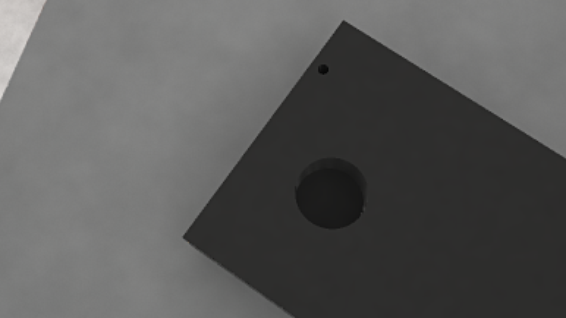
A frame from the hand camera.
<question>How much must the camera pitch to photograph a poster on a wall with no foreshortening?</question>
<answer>74 degrees.</answer>
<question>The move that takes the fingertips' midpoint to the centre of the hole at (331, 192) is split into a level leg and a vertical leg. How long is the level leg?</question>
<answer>8.7 centimeters.</answer>
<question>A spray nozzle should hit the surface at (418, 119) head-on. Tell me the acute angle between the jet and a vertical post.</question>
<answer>0 degrees.</answer>
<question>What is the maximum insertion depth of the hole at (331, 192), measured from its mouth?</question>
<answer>2.5 centimeters.</answer>
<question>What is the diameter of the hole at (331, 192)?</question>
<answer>4.3 centimeters.</answer>
